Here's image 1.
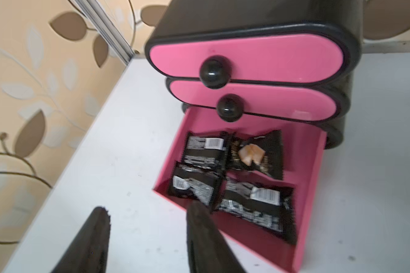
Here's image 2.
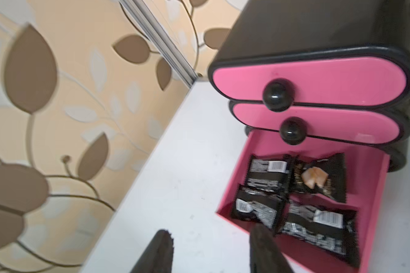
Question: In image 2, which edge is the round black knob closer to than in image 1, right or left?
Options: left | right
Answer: right

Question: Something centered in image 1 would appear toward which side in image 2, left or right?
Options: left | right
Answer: right

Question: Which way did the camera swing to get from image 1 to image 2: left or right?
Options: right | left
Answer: left

